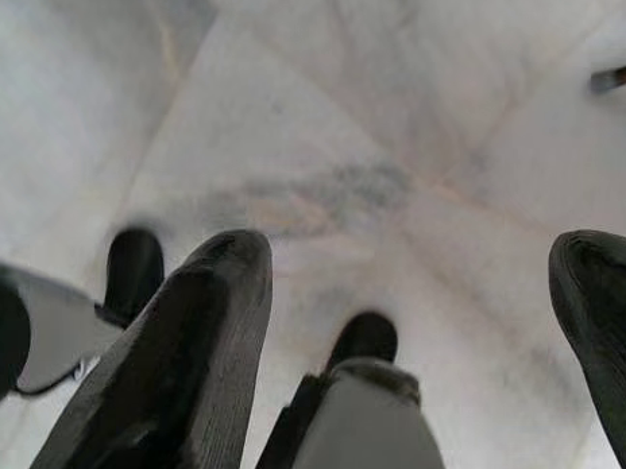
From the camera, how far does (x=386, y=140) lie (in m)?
0.65

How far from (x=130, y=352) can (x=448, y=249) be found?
611 mm

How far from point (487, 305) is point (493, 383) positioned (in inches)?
3.63

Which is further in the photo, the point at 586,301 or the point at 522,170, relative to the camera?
the point at 522,170

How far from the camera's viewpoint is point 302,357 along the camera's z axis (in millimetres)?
683

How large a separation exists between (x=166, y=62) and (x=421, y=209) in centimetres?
37.1

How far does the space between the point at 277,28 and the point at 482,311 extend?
16.49 inches

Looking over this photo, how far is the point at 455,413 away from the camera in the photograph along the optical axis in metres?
0.66

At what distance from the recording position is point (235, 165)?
2.261 ft

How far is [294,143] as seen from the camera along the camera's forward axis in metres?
0.67

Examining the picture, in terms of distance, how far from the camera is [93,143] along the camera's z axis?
713mm

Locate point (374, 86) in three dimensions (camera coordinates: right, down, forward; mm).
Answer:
(73, -178, 653)

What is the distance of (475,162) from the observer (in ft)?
2.10

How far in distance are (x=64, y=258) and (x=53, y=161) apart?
0.13 m

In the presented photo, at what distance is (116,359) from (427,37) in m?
0.65

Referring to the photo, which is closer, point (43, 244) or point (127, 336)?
point (127, 336)

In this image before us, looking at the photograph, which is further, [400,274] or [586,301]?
[400,274]

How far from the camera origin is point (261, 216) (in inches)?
26.98

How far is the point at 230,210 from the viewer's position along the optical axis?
692mm

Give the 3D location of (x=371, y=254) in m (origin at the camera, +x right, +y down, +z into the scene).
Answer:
(0.070, 0.023, 0.665)

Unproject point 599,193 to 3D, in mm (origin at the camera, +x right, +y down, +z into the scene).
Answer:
(332, -48, 626)
